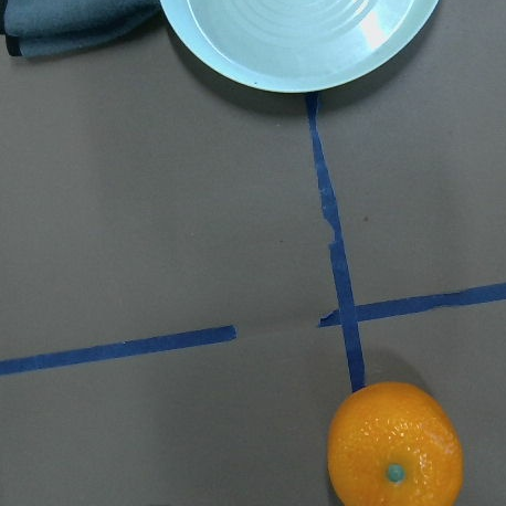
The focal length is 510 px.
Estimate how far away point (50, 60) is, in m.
0.351
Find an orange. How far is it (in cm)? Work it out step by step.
Pixel: (394, 450)
Edge pixels: (328, 444), (460, 444)
Apparent size = 460 − 328 = 132 px
Physical size ≈ 6.7 cm
Distance = focal length × physical size / apparent size = 510 × 6.7 / 132 = 25.9 cm
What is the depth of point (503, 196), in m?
0.309
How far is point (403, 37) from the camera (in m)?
0.309
